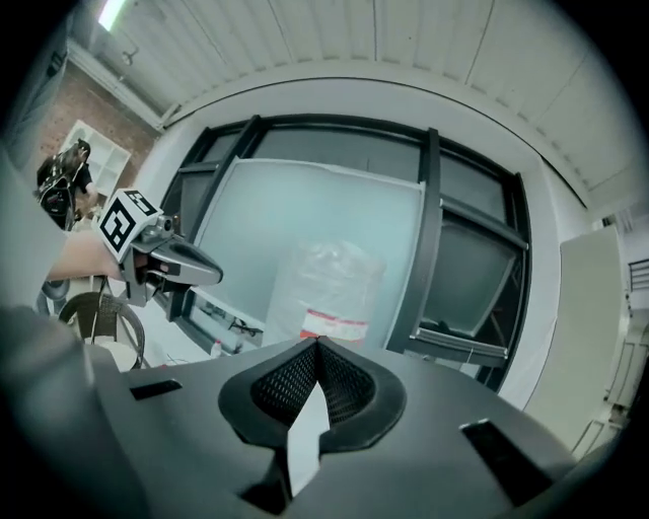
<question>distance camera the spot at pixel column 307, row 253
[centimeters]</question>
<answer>~31 centimeters.</answer>
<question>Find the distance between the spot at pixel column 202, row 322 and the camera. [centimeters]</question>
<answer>~115 centimeters.</answer>
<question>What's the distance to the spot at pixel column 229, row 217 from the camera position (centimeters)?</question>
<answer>~108 centimeters.</answer>
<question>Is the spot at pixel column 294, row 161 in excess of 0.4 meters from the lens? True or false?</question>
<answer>True.</answer>
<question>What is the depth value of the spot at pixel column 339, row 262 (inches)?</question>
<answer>~11 inches.</answer>
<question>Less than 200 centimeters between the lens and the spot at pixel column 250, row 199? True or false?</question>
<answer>True.</answer>
